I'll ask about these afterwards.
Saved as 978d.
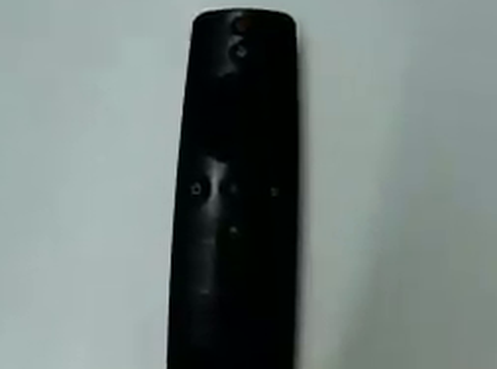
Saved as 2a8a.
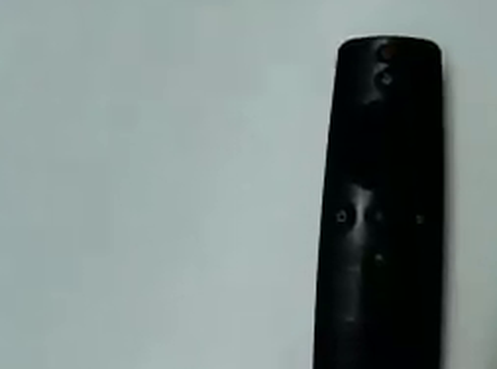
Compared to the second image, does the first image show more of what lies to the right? yes
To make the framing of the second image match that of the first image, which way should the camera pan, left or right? right
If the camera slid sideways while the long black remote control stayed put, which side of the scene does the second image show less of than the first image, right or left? right
